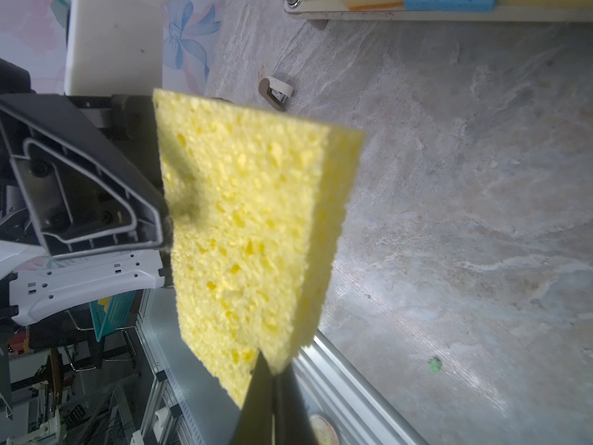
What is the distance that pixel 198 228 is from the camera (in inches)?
3.89

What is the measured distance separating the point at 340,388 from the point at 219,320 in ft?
1.152

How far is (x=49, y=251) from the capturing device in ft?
0.330

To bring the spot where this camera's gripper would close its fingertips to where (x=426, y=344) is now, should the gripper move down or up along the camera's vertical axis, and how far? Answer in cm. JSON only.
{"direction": "down", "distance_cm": 8.6}

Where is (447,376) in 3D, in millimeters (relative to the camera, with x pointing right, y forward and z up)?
(169, 302, -164)

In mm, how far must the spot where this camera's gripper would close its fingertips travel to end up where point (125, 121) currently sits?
132

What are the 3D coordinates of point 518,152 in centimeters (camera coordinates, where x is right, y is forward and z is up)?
(21.5, 26.6, 6.4)

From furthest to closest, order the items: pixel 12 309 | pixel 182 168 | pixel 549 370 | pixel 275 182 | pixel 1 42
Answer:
pixel 1 42
pixel 12 309
pixel 549 370
pixel 182 168
pixel 275 182

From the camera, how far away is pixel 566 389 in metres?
0.248

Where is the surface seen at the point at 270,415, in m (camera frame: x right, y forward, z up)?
(-0.008, 0.068, -0.050)

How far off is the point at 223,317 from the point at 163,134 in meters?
0.075

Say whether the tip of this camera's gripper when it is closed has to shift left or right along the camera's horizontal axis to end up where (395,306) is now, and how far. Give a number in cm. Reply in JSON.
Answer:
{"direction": "right", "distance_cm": 13.5}

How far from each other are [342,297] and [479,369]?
6.46 inches

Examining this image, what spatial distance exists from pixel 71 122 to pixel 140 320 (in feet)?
3.199

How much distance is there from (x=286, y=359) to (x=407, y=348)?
30.3cm

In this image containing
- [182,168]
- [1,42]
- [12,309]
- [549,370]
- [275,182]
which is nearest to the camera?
[275,182]

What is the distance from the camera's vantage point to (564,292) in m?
0.249

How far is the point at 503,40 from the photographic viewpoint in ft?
0.894

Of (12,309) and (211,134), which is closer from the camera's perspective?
(211,134)

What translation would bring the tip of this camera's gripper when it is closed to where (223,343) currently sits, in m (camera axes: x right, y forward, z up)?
(-0.022, 0.011, 0.002)

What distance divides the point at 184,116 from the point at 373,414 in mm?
410

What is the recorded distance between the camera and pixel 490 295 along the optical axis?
0.915ft

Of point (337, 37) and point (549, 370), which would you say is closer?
point (549, 370)

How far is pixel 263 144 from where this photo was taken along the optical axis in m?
0.066

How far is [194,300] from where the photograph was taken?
0.116 m

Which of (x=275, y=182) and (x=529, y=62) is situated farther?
(x=529, y=62)

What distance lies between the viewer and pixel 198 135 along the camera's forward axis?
8.3cm
